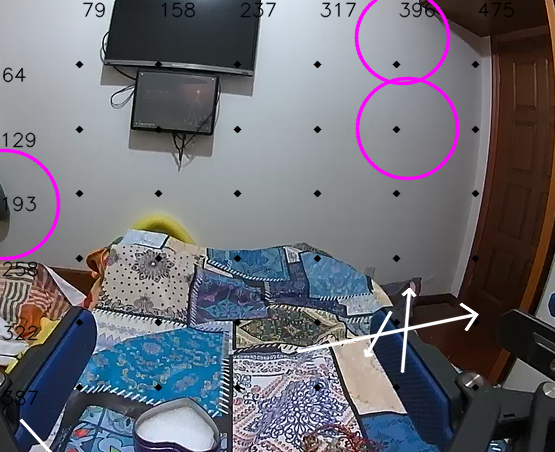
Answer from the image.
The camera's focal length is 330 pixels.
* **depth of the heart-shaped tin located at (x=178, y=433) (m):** 0.3
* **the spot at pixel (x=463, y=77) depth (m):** 1.9
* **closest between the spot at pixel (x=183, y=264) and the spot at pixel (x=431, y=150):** spot at pixel (x=183, y=264)
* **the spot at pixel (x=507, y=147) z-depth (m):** 1.8
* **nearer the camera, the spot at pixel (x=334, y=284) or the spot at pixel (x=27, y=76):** spot at pixel (x=334, y=284)
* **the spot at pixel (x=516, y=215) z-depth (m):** 1.7
